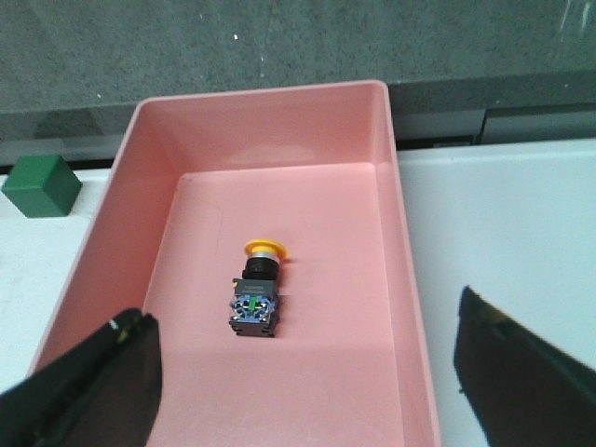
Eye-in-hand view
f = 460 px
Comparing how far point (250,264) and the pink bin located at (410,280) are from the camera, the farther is point (250,264).
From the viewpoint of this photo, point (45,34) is 576 mm away.
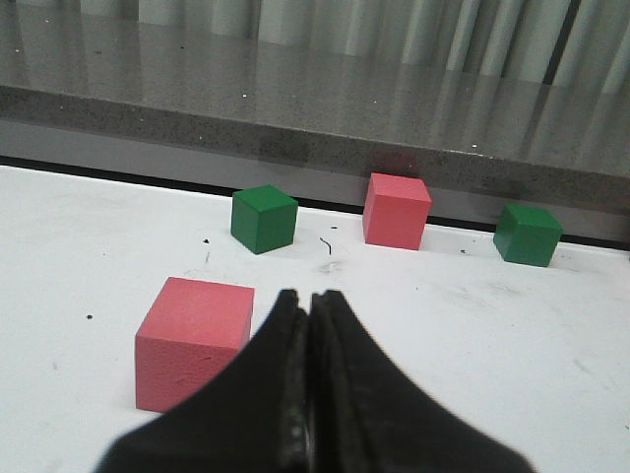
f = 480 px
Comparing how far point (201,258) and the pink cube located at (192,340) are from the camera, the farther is point (201,258).
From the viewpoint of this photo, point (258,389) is 74 mm away.
